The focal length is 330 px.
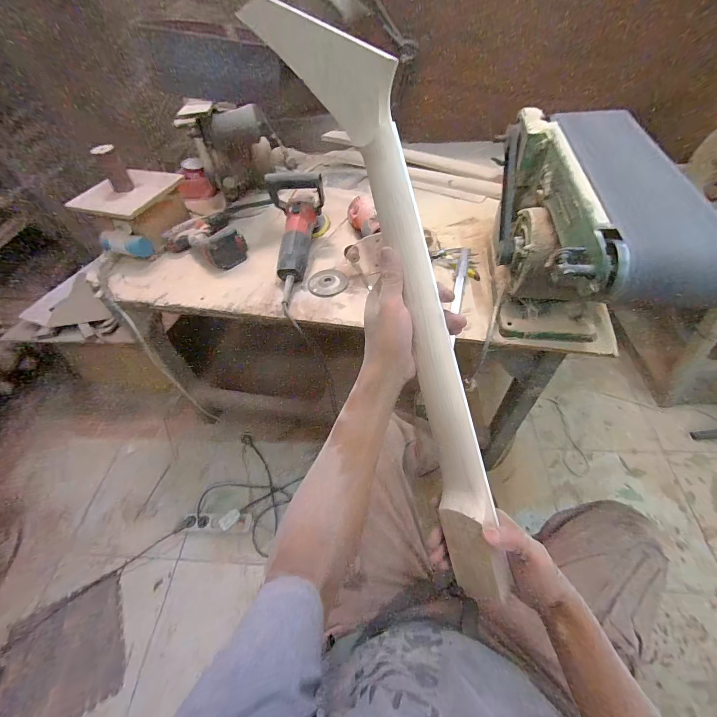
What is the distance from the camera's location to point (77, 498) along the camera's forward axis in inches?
45.55

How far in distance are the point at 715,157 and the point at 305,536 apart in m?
1.255

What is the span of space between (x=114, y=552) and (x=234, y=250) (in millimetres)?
1096

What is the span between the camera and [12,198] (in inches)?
51.65

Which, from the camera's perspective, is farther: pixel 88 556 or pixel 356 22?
pixel 88 556

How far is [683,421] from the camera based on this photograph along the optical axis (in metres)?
1.226

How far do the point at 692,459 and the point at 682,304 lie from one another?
1.919 ft

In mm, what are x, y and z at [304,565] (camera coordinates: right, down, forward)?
(-52, 198, 317)

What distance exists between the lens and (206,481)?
4.227ft

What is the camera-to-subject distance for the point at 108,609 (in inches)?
38.15

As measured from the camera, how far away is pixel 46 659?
2.998ft

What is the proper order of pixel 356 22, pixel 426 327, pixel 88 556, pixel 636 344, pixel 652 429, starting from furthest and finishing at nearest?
pixel 636 344, pixel 652 429, pixel 88 556, pixel 356 22, pixel 426 327

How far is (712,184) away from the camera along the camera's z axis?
0.845 m

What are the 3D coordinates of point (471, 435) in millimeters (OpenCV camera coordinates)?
(122, 83, 359)

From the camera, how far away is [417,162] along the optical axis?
0.955 metres

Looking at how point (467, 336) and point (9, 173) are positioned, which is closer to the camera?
point (467, 336)

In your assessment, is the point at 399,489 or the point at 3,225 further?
the point at 3,225

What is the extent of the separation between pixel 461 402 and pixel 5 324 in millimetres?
1865

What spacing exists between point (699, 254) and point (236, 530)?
6.050 feet

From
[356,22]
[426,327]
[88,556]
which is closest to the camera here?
[426,327]

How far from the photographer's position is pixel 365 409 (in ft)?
1.137

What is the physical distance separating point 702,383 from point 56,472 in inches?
97.40

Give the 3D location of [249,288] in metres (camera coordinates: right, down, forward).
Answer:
(-0.241, -0.154, 0.733)
